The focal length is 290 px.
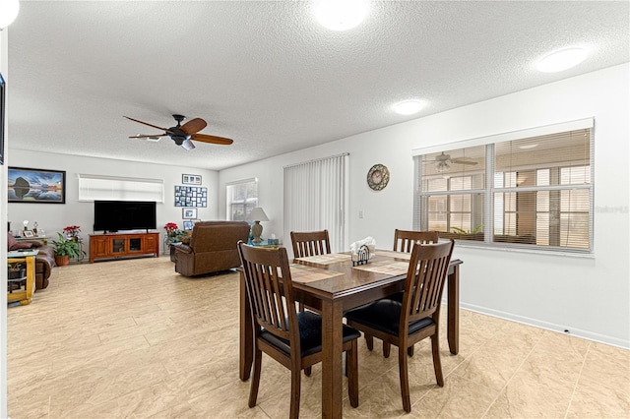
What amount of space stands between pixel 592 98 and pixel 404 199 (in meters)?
2.06

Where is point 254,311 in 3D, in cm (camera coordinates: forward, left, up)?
(172, 36, -60)

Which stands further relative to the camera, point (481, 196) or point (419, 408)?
point (481, 196)

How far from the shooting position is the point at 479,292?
331 cm

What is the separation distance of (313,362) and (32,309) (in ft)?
12.3

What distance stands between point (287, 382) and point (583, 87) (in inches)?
141

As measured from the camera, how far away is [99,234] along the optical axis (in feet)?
21.4

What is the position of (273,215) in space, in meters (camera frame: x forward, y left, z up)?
(6.58, 0.94, -0.14)

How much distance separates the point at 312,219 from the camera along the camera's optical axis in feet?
18.1

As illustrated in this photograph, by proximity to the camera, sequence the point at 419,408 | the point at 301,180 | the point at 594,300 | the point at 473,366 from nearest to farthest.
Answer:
the point at 419,408 < the point at 473,366 < the point at 594,300 < the point at 301,180

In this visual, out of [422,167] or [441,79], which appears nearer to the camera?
[441,79]

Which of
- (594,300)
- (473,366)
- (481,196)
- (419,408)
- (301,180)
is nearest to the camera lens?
(419,408)

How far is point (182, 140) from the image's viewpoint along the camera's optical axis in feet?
12.6

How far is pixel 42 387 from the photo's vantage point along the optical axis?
191 centimetres

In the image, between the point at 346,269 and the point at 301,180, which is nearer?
the point at 346,269

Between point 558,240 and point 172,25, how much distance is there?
12.3 ft

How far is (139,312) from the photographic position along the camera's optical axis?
3.31 metres

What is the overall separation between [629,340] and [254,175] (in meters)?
6.51

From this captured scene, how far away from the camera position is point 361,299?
1.60m

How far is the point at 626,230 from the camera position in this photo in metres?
2.48

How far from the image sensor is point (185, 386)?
6.33 feet

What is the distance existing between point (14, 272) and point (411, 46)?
502 cm

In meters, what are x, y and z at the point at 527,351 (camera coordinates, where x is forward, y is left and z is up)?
(2.40, -1.74, -1.17)
